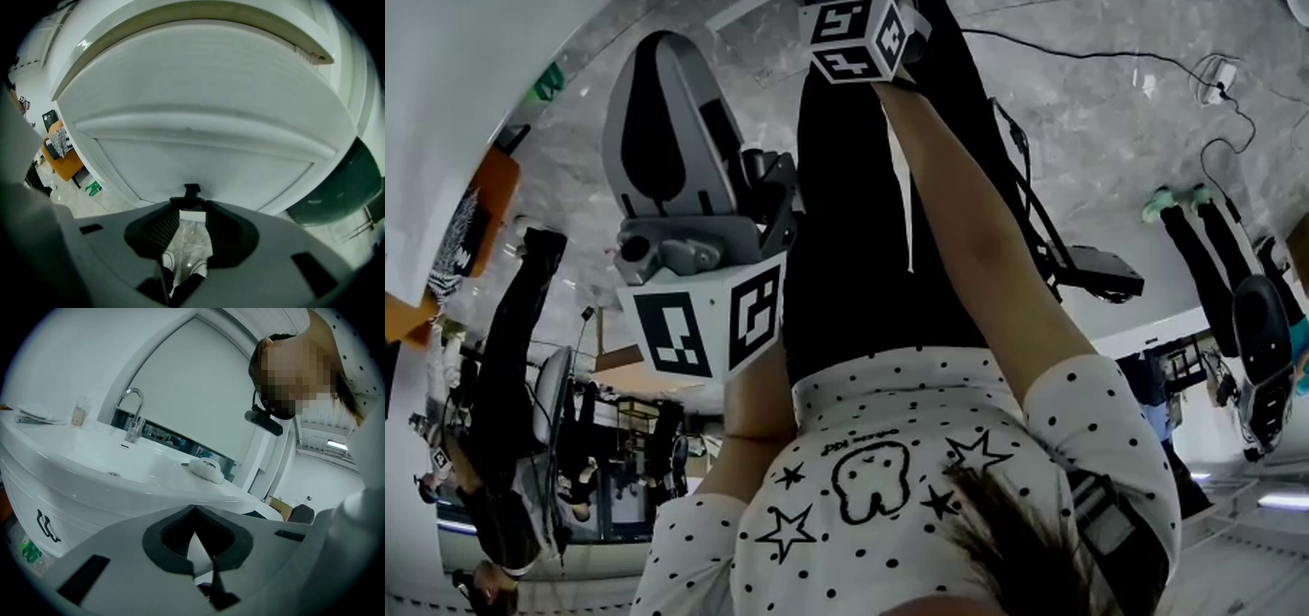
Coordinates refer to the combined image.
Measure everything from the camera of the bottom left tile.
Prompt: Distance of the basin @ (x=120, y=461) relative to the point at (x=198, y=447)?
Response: 70.2 cm.

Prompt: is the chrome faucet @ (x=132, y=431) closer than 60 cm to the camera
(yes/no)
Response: Yes.

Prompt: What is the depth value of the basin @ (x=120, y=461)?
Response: 39.8 cm.

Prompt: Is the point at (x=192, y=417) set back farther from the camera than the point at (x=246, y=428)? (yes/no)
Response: No.

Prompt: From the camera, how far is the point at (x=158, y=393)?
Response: 60.7 cm.

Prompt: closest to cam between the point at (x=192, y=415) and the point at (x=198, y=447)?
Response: The point at (x=192, y=415).

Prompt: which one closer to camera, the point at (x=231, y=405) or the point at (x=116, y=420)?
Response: The point at (x=116, y=420).

